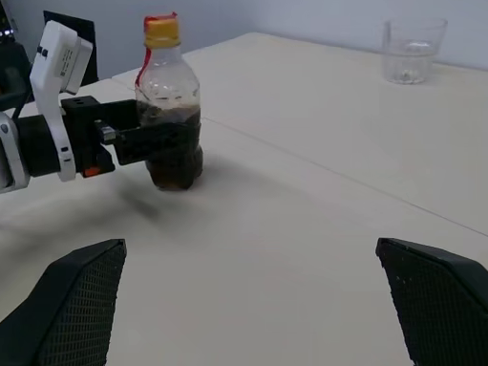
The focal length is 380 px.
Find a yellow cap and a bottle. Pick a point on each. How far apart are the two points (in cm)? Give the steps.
Yellow cap: pixel (159, 28), depth ≈ 29.0 cm
Bottle: pixel (166, 81), depth ≈ 30.3 cm
Gap across the image ≈ 3.7 cm
Depth gap = 30.3 - 29.0 = 1.3 cm
Distance = sqrt(gap across the image^2 + depth gap^2) = sqrt(3.7^2 + 1.3^2) = 3.9 cm
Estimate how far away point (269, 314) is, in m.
0.241
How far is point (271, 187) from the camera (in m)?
0.356
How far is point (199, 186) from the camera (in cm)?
36.7
